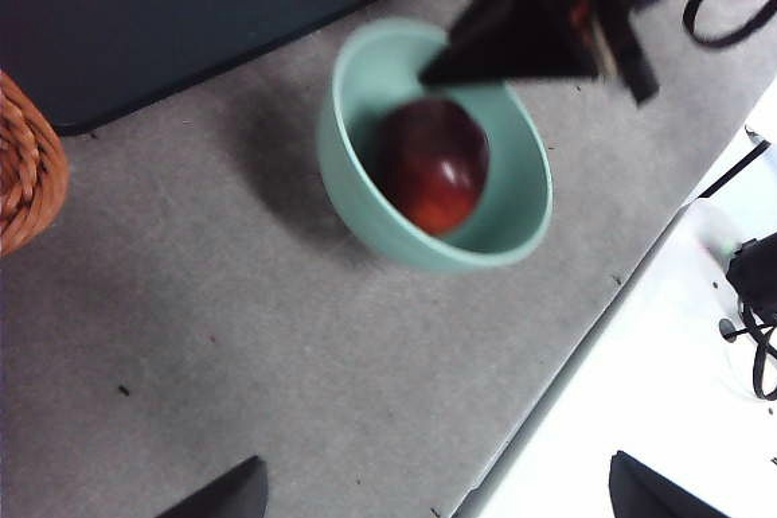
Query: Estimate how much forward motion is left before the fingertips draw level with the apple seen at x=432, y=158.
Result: 18.7 centimeters.
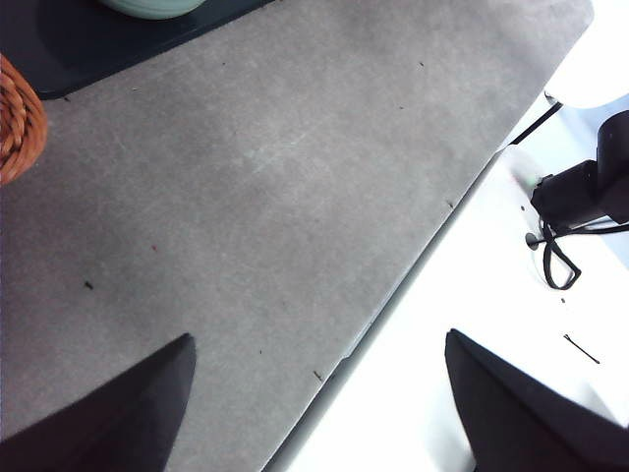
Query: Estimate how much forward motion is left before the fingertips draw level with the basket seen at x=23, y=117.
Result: 11.5 centimeters.
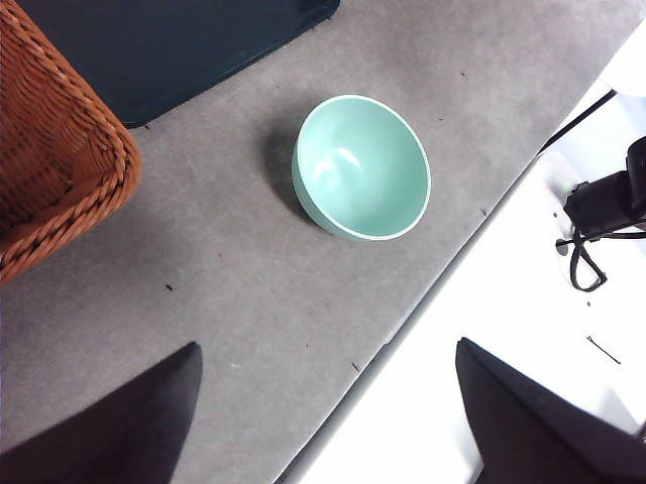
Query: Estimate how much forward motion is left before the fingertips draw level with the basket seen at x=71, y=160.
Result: 19.1 centimeters.
